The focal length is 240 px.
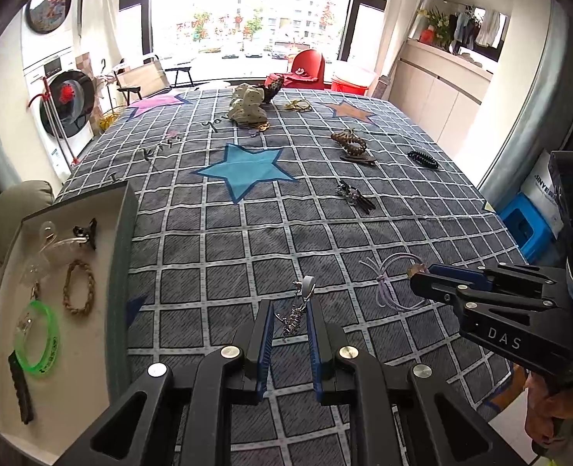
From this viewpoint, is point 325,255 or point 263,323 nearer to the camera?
point 263,323

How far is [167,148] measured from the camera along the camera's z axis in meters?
0.330

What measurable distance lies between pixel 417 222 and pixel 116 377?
0.348 metres

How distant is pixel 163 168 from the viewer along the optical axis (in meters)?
0.296

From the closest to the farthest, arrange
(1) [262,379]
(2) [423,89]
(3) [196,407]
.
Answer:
(3) [196,407]
(1) [262,379]
(2) [423,89]

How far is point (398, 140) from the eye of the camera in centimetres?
42.5

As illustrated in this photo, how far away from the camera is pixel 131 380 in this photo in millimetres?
131

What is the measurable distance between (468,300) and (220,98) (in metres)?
0.587

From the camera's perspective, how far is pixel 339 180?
307 millimetres

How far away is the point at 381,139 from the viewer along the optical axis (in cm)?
41.7

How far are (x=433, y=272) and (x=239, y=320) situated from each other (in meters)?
0.163

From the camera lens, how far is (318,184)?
0.966ft

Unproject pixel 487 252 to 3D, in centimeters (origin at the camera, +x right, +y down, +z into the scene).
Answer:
(29.1, 2.4, 25.7)

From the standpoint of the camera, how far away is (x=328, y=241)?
0.238 metres

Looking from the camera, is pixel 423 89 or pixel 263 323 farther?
pixel 423 89

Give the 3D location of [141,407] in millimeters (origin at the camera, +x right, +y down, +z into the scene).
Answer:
(-46, 54, 50)

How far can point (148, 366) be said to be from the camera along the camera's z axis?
14.2cm

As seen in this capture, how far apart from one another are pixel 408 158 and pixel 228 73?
2052mm

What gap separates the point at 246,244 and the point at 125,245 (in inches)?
4.82

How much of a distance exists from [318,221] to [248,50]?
7.068 ft

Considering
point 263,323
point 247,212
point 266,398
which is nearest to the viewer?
point 263,323

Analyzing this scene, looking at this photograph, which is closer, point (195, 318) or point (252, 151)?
point (195, 318)

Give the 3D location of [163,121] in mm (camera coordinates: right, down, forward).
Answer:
(-247, -226, 399)
